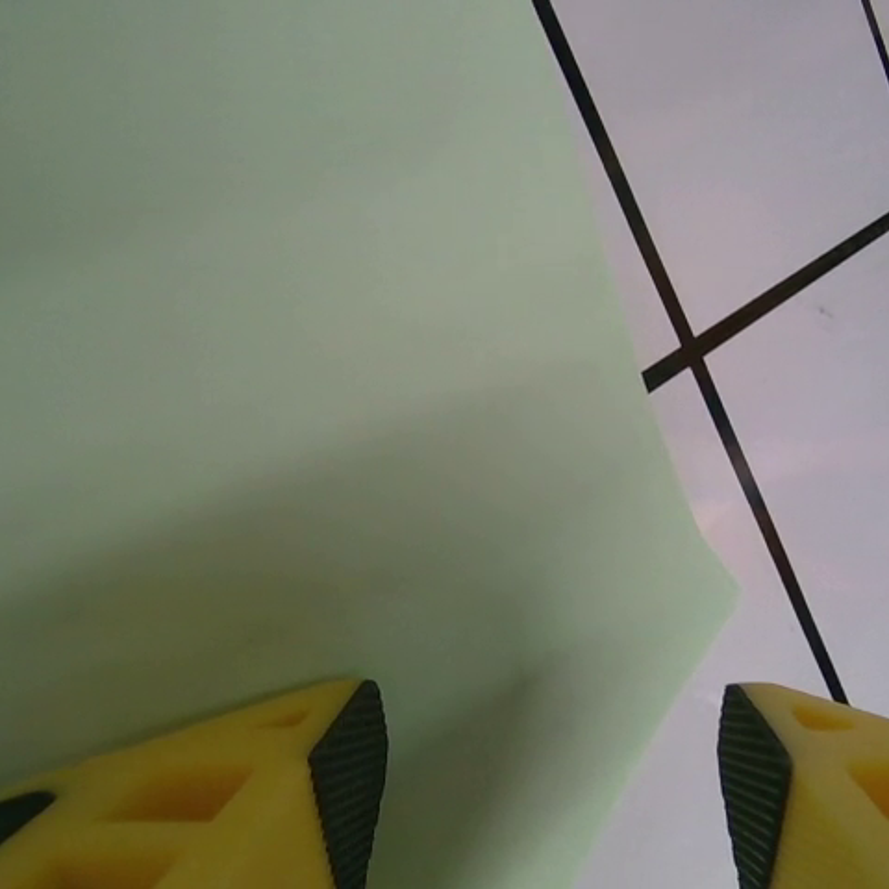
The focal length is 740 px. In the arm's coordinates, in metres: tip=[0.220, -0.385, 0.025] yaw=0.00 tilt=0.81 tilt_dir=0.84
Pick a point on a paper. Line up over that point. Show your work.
Paper: pixel (286, 369)
Where the gripper would land: (487, 692)
Gap right in the image ≈ -0.031 m
Gap up in the image ≈ 0.044 m
Image right, in the arm's axes = (cos(yaw), sin(yaw)) = (cos(0.00), sin(0.00)) = (1.000, 0.000)
Image up, in the arm's axes = (-sin(yaw), cos(yaw)) = (0.000, 1.000)
Move = gap right * image right + gap up * image up = -0.031 * (1.000, 0.000) + 0.044 * (0.000, 1.000) = (-0.031, 0.044) m
Target = tip + move = (0.220, -0.385) + (-0.031, 0.044) = (0.189, -0.341) m
Length of the move = sqrt((-0.031)^2 + 0.044^2) = 0.054 m
Lined up already (within 0.02 m)? 0.054 >= 0.02, so no
